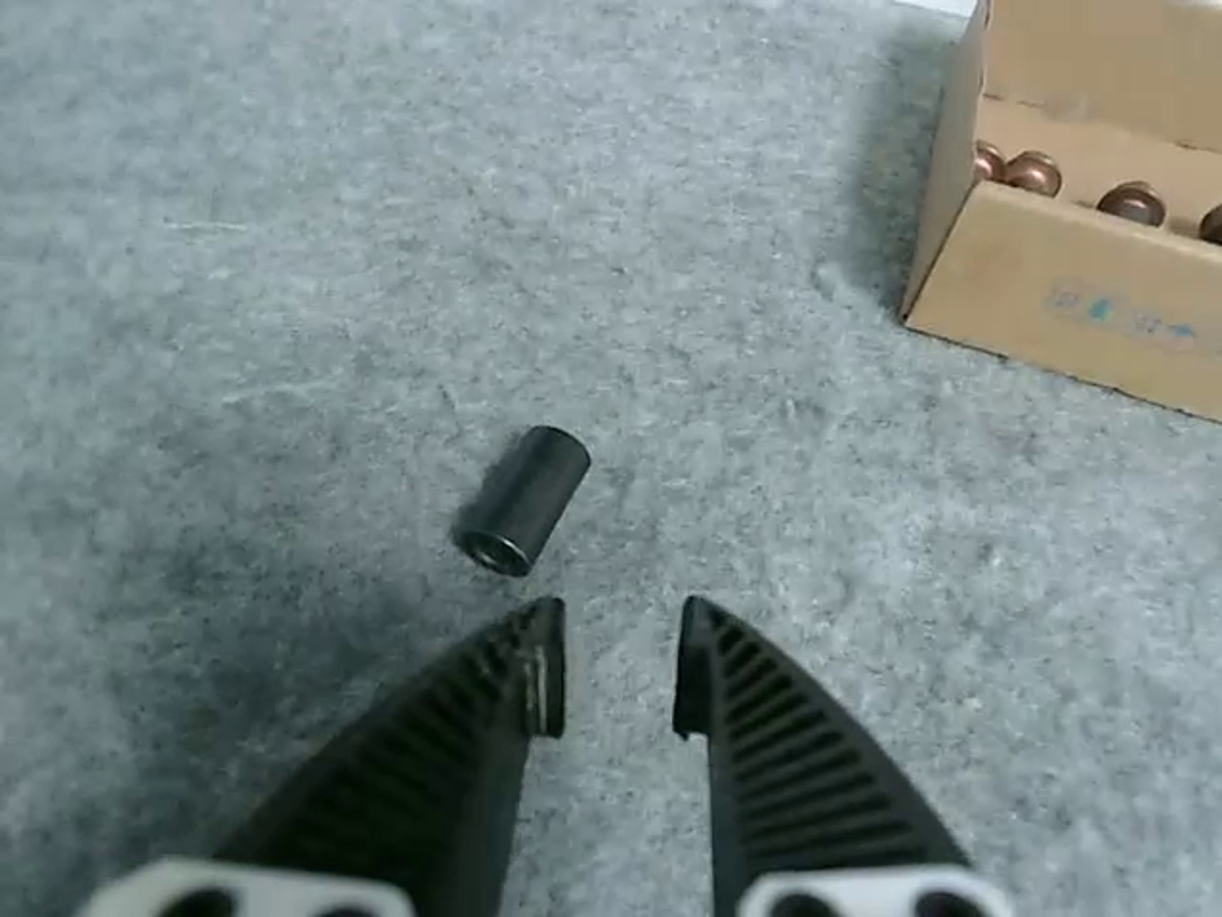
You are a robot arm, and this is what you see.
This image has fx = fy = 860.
Operator: To find the bolt heads in a copy of this photo flipped top-to-bottom, should you look on the right or left?
Robot: right
Operator: Is the bolt heads neither left of the centre nor in the exact middle of the photo?
Robot: yes
